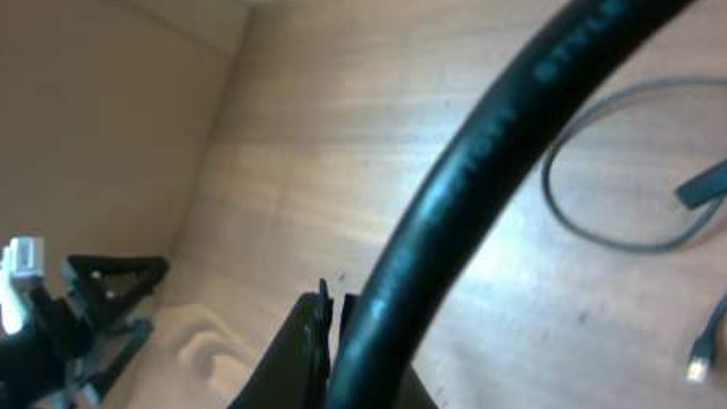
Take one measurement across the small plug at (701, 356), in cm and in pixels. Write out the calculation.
Physical span ~ 3.6 cm
Opposite edges: (697, 384), (705, 338)
Span in pixels = sqrt((705 - 697)**2 + (384 - 338)**2) = 47 px
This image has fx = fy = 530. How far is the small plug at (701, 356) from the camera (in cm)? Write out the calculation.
Depth = focal length * physical span / span in pixels = 530 * 3.6 / 47 = 40.6 cm
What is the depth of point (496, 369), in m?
0.51
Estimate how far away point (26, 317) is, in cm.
38.5
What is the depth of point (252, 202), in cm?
84.4
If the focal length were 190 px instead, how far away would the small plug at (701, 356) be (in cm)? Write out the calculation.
Depth = focal length * physical span / span in pixels = 190 * 3.6 / 47 = 14.6 cm
